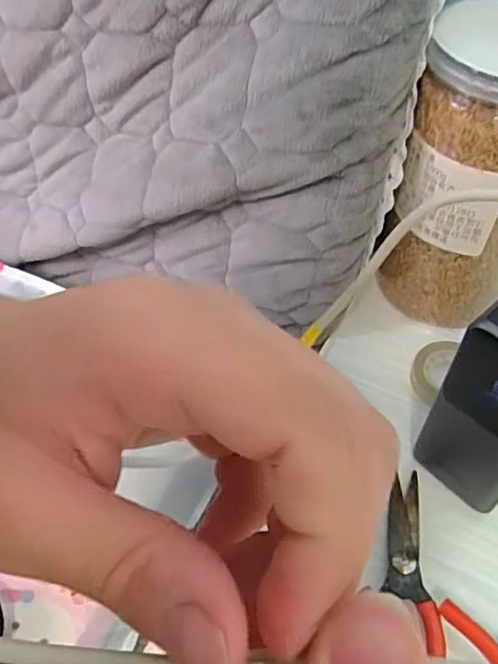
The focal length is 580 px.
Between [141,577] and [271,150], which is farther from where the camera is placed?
[271,150]

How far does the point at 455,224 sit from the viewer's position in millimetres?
348

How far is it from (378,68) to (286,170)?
7.0cm

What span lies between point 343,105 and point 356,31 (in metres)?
0.035

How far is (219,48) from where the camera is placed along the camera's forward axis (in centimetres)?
32.4

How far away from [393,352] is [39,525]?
32.4 centimetres

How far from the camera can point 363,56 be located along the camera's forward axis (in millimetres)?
293

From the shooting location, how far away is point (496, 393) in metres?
0.259

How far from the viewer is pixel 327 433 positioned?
10.2 cm

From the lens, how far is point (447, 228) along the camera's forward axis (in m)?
0.353

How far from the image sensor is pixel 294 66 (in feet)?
0.979

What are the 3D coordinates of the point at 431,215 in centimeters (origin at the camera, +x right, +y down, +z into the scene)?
(11.1, -7.0, 35.3)

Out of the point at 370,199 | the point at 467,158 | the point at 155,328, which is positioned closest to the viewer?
the point at 155,328

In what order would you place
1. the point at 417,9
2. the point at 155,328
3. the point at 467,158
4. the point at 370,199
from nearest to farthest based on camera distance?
the point at 155,328 → the point at 417,9 → the point at 467,158 → the point at 370,199

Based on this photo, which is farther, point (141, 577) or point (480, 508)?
point (480, 508)

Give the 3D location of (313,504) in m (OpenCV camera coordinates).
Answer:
(0.011, 0.030, 0.101)

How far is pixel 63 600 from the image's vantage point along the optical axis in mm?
368

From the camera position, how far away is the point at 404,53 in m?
0.294

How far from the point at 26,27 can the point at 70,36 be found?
29 millimetres

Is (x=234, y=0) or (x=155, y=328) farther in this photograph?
(x=234, y=0)

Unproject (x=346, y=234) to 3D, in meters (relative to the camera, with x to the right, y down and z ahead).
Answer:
(0.060, -0.059, 0.354)
